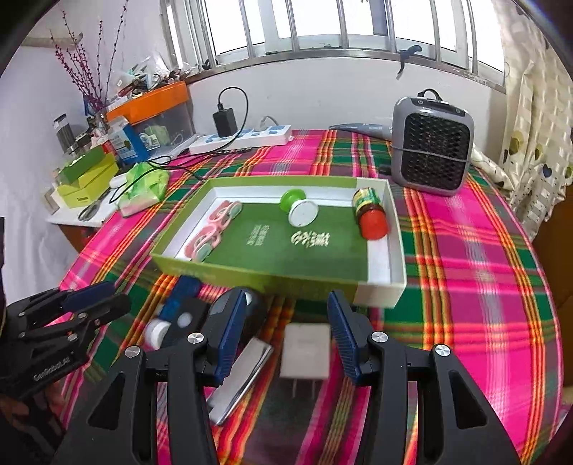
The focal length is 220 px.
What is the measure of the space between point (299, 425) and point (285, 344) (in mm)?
63

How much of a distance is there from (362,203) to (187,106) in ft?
2.351

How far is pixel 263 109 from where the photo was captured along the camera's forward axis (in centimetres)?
60.2

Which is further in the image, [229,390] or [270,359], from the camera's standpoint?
[270,359]

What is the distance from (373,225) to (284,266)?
0.315ft

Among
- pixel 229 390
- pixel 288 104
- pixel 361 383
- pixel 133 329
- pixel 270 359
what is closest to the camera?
pixel 361 383

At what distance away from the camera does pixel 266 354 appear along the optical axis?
146 mm

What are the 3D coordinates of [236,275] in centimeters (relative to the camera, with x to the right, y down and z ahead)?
(-4.0, 2.9, 17.7)

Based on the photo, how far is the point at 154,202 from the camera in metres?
0.339

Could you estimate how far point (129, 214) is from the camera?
330 millimetres

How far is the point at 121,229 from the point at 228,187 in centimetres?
21.9

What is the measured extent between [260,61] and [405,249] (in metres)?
0.643

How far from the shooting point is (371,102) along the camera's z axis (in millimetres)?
504

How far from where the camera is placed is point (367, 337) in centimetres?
7.7

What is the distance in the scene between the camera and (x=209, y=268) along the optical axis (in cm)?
18.1

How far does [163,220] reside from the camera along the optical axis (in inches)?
12.04

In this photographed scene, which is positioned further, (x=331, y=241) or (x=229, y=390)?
(x=331, y=241)

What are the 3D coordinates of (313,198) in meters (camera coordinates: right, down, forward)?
(0.036, -0.053, 0.277)

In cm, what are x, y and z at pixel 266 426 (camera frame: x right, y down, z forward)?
(-1.3, 13.0, 11.3)

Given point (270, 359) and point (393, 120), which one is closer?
point (270, 359)

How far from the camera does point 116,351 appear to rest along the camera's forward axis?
0.158 metres

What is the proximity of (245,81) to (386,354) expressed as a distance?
2.401 feet

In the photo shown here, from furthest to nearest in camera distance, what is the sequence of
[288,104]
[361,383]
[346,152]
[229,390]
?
[288,104] > [346,152] > [229,390] > [361,383]
